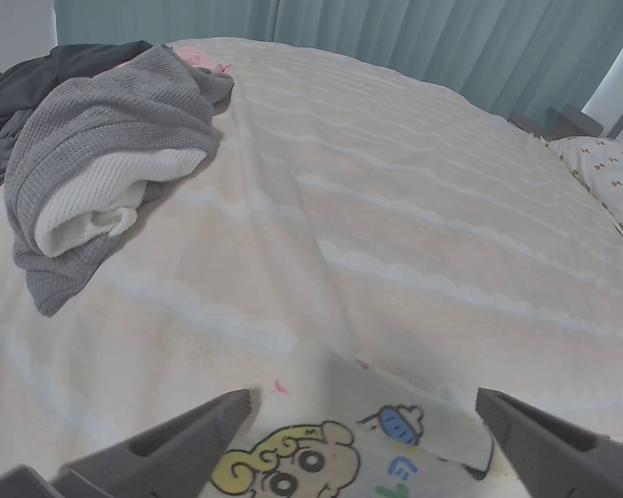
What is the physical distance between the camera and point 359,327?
120 mm

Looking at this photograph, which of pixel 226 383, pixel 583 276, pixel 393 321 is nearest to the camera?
pixel 226 383

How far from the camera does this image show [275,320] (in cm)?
12.2

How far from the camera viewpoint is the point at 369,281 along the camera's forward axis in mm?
141

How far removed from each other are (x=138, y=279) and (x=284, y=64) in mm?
641

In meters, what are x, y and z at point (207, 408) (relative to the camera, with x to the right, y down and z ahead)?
(-0.038, 0.053, 0.072)

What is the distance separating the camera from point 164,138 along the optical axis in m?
0.171

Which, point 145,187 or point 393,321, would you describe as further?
point 145,187

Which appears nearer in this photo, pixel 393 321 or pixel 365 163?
pixel 393 321

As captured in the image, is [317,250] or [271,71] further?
[271,71]

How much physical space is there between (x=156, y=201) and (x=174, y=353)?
0.381 feet

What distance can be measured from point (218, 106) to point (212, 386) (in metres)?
0.336

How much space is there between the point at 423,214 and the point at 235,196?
154 mm

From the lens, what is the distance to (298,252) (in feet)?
0.441

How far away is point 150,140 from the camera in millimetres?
161

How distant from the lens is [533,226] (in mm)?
230

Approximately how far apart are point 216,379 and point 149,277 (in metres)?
0.071

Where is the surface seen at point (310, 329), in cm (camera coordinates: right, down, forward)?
(-0.1, 3.8, 11.2)

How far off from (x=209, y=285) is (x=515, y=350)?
0.651ft

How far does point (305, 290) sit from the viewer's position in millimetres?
124

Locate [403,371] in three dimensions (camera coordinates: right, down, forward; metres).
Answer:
(0.045, 0.062, 0.109)

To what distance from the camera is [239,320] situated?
119mm

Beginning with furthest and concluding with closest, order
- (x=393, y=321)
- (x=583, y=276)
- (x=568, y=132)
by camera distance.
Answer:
1. (x=568, y=132)
2. (x=583, y=276)
3. (x=393, y=321)
